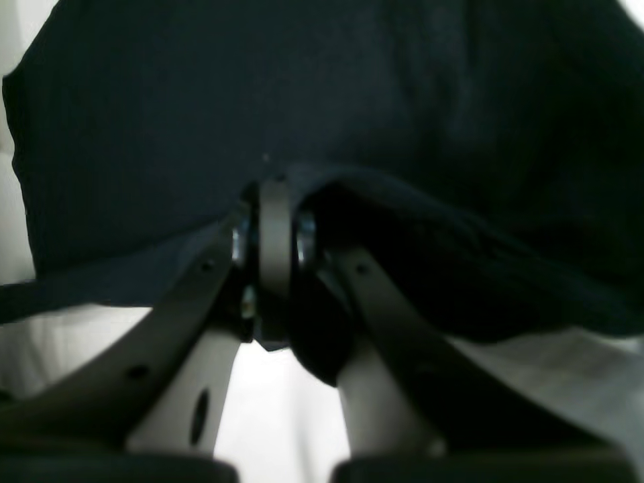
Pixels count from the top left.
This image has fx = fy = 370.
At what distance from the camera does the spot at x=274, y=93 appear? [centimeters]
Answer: 21.8 cm
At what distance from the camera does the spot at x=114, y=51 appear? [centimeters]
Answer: 31.2 cm
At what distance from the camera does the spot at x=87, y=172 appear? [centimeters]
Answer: 35.5 cm
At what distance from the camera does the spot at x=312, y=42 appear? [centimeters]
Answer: 20.1 cm
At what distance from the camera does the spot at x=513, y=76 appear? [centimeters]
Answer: 15.2 cm
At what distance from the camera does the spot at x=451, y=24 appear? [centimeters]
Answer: 16.5 cm
